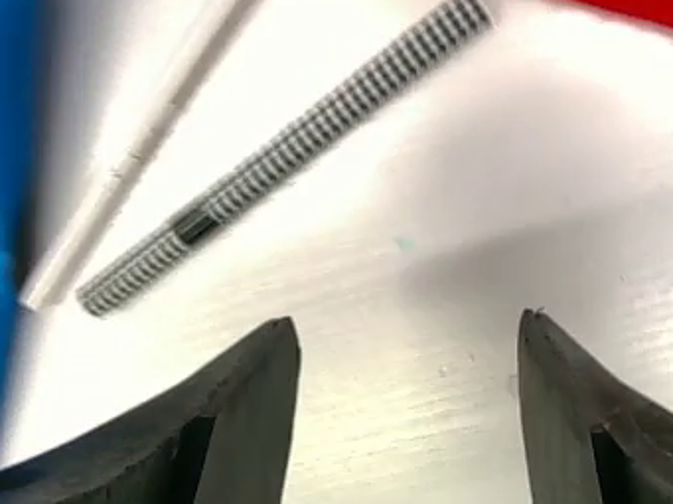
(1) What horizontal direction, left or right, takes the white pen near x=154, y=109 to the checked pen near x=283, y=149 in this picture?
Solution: right
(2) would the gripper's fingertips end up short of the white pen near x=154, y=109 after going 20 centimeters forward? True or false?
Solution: false
